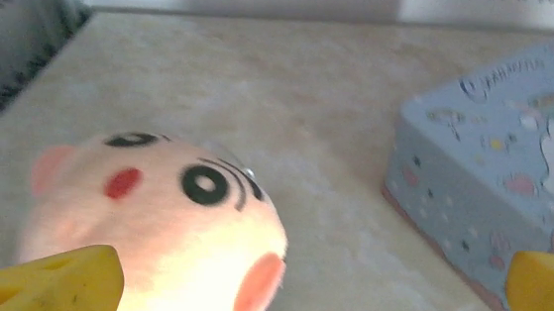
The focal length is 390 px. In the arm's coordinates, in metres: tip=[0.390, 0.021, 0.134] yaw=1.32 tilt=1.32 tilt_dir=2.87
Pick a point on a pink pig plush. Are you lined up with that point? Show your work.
Pink pig plush: at (149, 223)
Spot straight below the gripper: below the image
Gap right in the image ≈ -0.061 m
Gap up in the image ≈ 0.041 m
Image right, in the arm's axes = (cos(yaw), sin(yaw)) = (cos(1.32), sin(1.32)) = (0.248, 0.969)
Image up, in the arm's axes = (-sin(yaw), cos(yaw)) = (-0.969, 0.248)
Move = gap right × image right + gap up × image up = -0.061 × (0.248, 0.969) + 0.041 × (-0.969, 0.248) = (-0.055, -0.049) m
New position = tip + move = (0.390, 0.021) + (-0.055, -0.049) = (0.335, -0.028) m
Length of the move = √((-0.055)² + (-0.049)²) = 0.074 m
Lined up (within 0.02 m)? 0.074 ≥ 0.02, so no
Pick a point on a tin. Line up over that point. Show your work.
Tin: at (525, 173)
Spot straight below the gripper: below the image
Gap right in the image ≈ 0.110 m
Gap up in the image ≈ 0.085 m
Image right, in the arm's axes = (cos(yaw), sin(yaw)) = (cos(1.32), sin(1.32)) = (0.248, 0.969)
Image up, in the arm's axes = (-sin(yaw), cos(yaw)) = (-0.969, 0.248)
Move = gap right × image right + gap up × image up = 0.110 × (0.248, 0.969) + 0.085 × (-0.969, 0.248) = (-0.055, 0.128) m
New position = tip + move = (0.390, 0.021) + (-0.055, 0.128) = (0.335, 0.149) m
Length of the move = √((-0.055)² + 0.128²) = 0.139 m
Lined up to begin with (within 0.02 m)? 0.139 ≥ 0.02, so no
